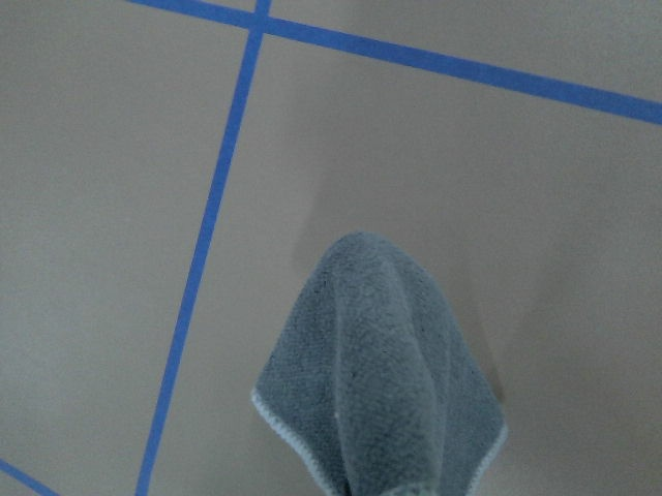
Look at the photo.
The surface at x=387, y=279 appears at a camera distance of 0.179 m.
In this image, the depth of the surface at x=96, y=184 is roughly 0.342 m.
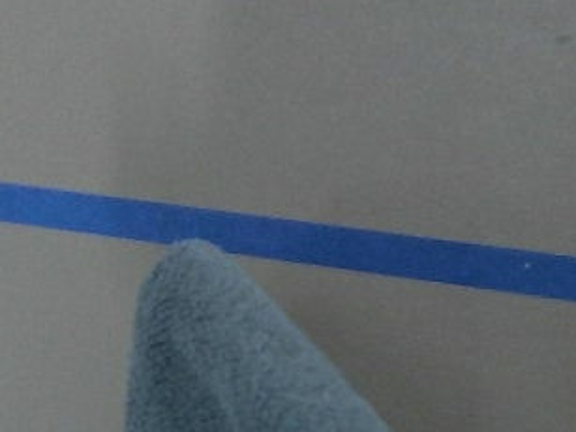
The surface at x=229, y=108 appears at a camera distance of 0.207 m.
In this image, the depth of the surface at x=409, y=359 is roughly 0.200 m.
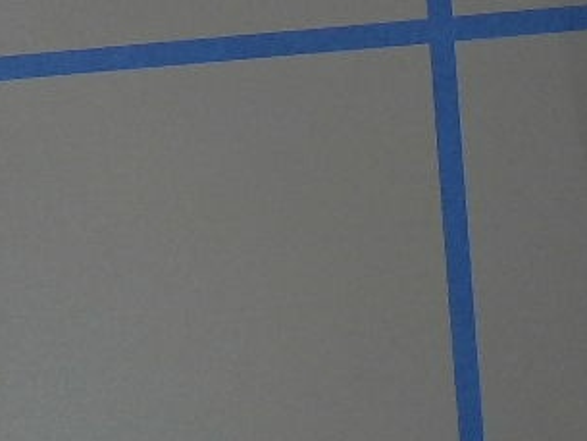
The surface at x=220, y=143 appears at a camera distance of 0.364 m.
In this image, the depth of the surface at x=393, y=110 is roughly 0.363 m.
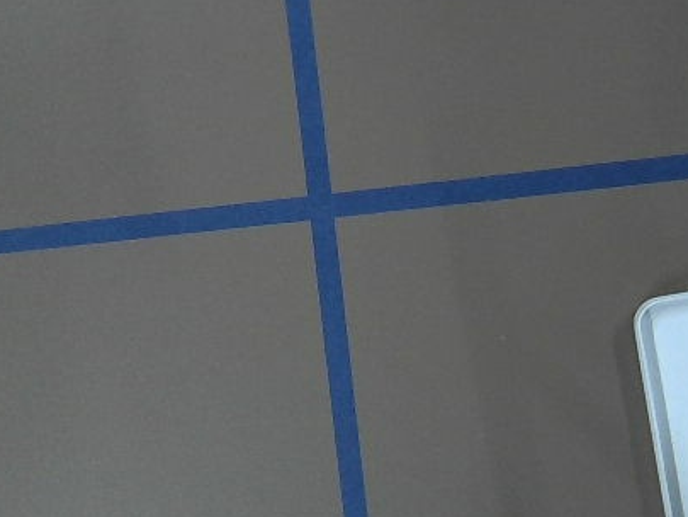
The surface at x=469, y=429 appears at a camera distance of 0.324 m.
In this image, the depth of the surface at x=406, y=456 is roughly 0.328 m.
